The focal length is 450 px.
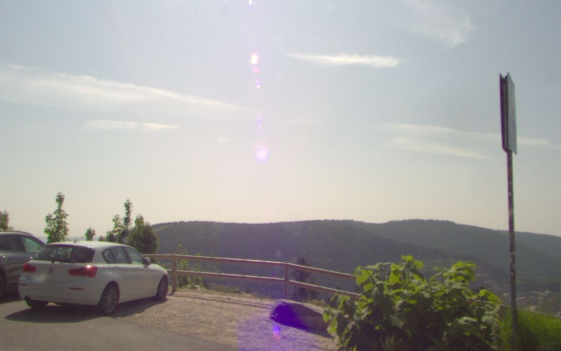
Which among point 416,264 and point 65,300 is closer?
point 416,264

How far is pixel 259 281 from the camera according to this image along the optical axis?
40.8 feet

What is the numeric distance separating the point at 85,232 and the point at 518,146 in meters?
20.8

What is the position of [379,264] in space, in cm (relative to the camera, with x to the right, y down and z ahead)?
(156, 137, 711)

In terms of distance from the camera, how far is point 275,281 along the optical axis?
12.3 m

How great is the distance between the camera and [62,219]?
22.5 metres

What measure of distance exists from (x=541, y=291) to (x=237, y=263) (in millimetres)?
8349

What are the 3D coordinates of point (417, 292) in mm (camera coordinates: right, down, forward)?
(1807, 1493, 5915)

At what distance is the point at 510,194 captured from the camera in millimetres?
5560

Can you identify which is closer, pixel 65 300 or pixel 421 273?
pixel 421 273

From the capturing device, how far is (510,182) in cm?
560

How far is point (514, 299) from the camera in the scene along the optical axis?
5.40 meters

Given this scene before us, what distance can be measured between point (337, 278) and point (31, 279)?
717 centimetres

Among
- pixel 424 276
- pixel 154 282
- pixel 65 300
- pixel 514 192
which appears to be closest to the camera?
pixel 514 192

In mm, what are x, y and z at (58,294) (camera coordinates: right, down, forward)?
(-4182, 2146, 8152)

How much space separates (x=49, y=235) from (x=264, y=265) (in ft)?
50.7

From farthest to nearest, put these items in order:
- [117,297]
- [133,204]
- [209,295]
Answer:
[133,204], [209,295], [117,297]

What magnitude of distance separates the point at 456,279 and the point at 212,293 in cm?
789

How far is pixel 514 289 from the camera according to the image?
17.8 ft

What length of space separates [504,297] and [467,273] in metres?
0.97

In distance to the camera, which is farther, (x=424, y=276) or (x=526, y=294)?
(x=424, y=276)

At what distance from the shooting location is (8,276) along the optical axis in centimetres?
998

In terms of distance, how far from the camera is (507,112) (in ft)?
18.6
